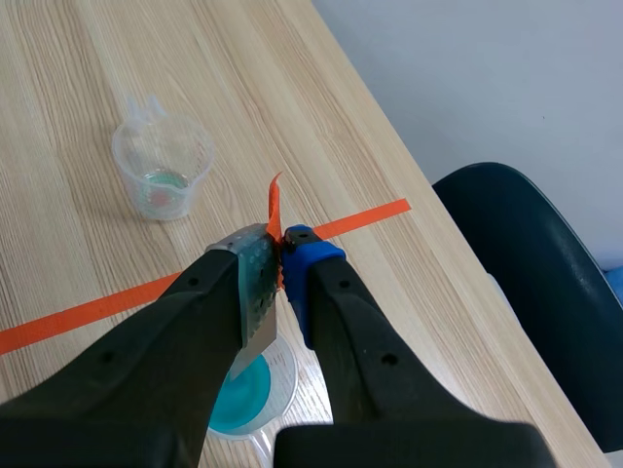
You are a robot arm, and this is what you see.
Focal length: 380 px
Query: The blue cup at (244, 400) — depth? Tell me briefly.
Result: The camera is separated from the blue cup at (244, 400) by 359 millimetres.
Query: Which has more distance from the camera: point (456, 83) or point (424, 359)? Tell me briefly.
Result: Of point (424, 359) and point (456, 83), the more remote from the camera is point (456, 83).
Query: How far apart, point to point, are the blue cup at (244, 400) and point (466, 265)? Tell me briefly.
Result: The distance of the blue cup at (244, 400) from point (466, 265) is about 363 millimetres.
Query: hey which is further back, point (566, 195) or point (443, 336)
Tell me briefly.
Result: Of point (566, 195) and point (443, 336), the one farther from the camera is point (566, 195).
